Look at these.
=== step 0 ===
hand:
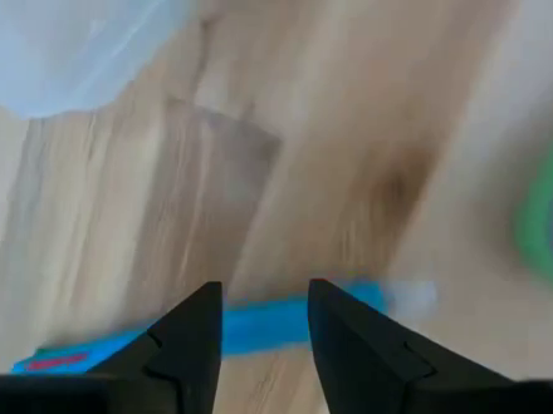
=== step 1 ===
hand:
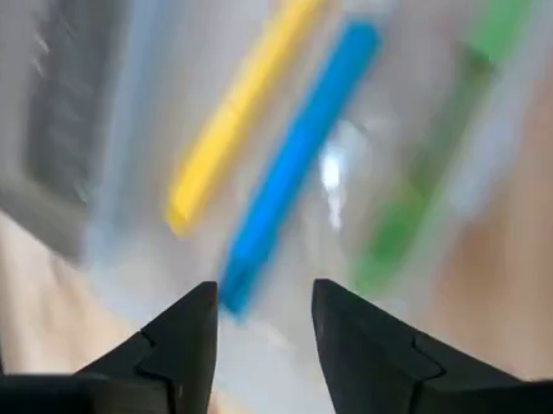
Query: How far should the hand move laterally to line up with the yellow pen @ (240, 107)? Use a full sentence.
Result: Seen from the wrist camera, the yellow pen @ (240, 107) is offset from the fingertips by 6 millimeters left.
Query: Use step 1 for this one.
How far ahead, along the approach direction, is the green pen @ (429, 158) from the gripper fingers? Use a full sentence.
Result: The approach depth from the fingertips to the green pen @ (429, 158) is about 40 millimeters.
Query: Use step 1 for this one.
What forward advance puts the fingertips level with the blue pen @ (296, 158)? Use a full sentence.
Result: Depth-wise, along the approach, the blue pen @ (296, 158) lies in front of the fingers by 55 millimeters.
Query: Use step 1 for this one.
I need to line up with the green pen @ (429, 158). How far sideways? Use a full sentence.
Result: I need to move sideways to line up with the green pen @ (429, 158), and the move is 56 millimeters right.
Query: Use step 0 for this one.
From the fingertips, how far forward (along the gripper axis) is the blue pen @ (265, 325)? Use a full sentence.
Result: Along the tool axis, the blue pen @ (265, 325) sits beyond the tool tip by 21 millimeters.
